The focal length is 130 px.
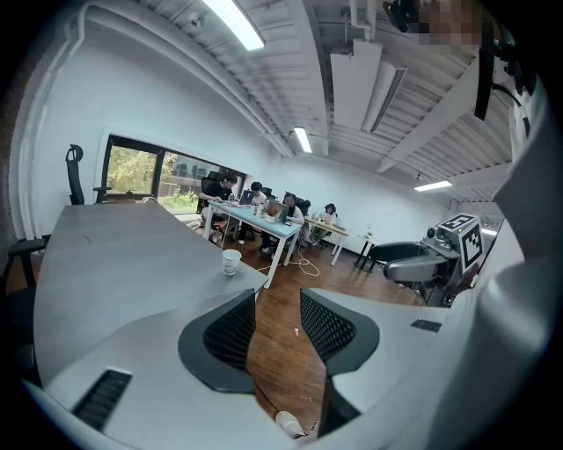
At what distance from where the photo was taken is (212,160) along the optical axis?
254.8cm

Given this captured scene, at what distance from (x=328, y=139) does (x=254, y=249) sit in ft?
9.980

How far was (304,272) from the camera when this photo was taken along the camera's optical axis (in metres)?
2.197

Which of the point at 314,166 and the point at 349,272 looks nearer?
the point at 349,272

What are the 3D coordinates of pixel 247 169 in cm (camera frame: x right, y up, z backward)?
(-99.8, 167.9, -382.9)

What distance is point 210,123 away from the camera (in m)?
2.040

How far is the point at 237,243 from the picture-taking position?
2.398 metres

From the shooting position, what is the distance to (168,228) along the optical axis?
673 millimetres

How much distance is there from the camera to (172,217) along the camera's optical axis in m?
0.829

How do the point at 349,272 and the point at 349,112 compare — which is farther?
the point at 349,272

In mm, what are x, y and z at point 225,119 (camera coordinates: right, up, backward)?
(-1170, 2234, -2294)

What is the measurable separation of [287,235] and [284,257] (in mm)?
1303

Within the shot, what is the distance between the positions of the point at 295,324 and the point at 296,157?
4.890 meters

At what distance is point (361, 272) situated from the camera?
9.664 ft

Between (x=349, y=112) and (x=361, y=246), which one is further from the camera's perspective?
(x=361, y=246)

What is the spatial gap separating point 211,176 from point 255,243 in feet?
5.229

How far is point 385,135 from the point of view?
215.4 cm

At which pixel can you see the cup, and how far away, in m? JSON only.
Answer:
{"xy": [231, 261], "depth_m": 0.497}
